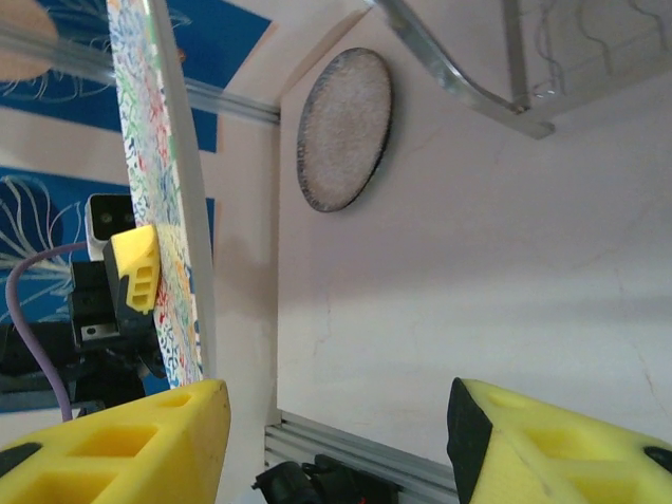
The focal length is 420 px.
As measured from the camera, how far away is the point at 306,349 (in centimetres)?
77.8

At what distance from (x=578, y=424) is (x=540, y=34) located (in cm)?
45.0

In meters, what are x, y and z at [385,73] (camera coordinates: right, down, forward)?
(0.073, -0.264, 0.612)

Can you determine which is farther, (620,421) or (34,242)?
(34,242)

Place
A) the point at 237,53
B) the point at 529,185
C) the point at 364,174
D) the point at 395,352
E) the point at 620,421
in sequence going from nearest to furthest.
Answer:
the point at 620,421 → the point at 529,185 → the point at 395,352 → the point at 364,174 → the point at 237,53

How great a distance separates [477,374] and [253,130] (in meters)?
0.777

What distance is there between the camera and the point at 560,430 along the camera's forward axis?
0.071m

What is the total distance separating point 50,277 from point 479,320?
712mm

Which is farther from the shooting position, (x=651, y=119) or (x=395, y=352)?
(x=395, y=352)

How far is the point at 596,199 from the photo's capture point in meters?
0.379

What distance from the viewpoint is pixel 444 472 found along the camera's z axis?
49.3 centimetres

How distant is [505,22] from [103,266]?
43.5cm

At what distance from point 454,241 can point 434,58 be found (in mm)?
238

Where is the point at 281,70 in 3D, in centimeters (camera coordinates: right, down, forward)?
(-11.6, -38.6, 87.8)

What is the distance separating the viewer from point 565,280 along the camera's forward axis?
1.298ft

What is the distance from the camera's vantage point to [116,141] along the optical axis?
0.824 m

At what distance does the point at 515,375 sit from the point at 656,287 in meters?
0.156

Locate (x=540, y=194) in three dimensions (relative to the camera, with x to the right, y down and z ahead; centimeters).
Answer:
(21.0, -5.9, 42.5)

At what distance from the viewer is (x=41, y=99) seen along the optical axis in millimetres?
762

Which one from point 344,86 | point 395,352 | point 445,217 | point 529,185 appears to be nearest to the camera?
point 529,185

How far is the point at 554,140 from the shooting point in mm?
417

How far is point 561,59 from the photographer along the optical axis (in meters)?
0.387

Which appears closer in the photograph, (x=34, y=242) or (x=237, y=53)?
(x=34, y=242)
